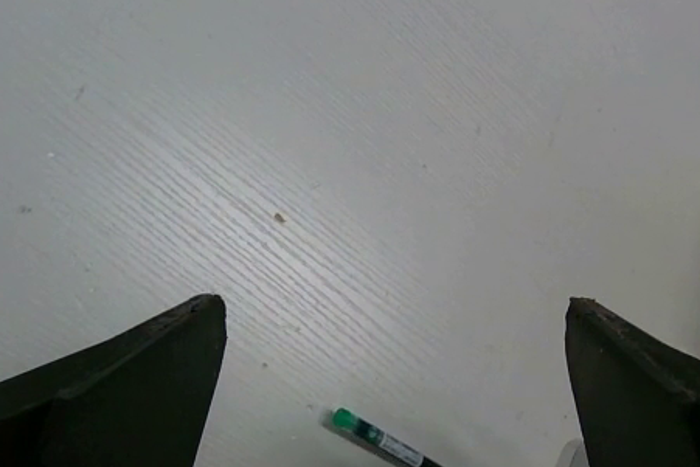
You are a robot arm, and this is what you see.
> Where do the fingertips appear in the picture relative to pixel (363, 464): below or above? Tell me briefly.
The fingertips appear above pixel (363, 464) in the picture.
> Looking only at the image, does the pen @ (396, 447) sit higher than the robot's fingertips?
No.
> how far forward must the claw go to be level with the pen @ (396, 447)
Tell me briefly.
To be level with the pen @ (396, 447), the gripper must still advance 4.5 centimeters.
